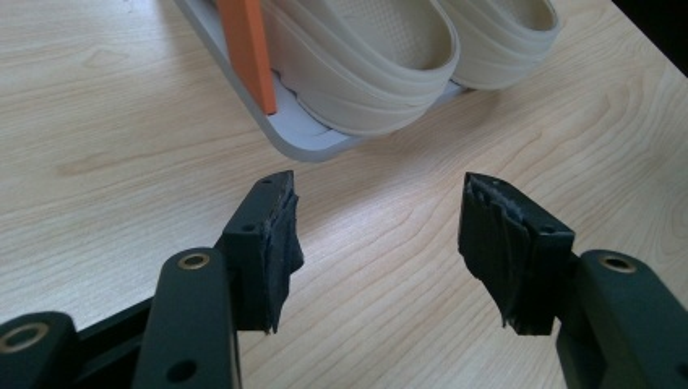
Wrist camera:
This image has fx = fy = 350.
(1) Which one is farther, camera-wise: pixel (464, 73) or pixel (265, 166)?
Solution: pixel (464, 73)
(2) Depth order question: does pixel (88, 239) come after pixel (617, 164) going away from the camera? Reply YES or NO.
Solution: NO
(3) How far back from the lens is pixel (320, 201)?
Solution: 19.1 centimetres
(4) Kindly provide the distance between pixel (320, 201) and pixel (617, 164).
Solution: 28.0 centimetres
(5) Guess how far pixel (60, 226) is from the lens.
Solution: 14.4 centimetres
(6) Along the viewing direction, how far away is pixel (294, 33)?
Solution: 17.7 centimetres
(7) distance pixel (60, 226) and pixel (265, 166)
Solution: 9.2 centimetres
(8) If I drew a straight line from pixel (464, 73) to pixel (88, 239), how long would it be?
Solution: 23.8 centimetres
